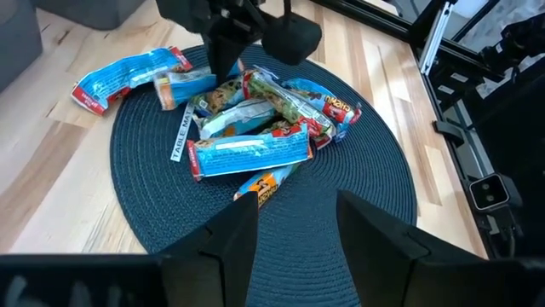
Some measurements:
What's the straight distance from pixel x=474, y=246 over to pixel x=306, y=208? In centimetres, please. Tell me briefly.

Straight-line distance, pixel x=474, y=246 to pixel x=306, y=208: 24.2 cm.

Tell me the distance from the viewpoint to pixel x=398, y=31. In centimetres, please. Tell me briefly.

The distance between the lens and pixel x=398, y=31 is 64.1 cm.

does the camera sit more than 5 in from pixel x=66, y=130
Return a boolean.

true

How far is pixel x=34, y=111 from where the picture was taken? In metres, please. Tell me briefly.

In camera coordinates, pixel x=34, y=111 has a depth of 0.256 m.

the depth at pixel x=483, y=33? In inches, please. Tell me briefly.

The distance between the lens and pixel x=483, y=33 is 94.1 in.

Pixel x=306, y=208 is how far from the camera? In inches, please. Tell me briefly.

In this image, the depth of pixel x=306, y=208 is roughly 11.7 in.

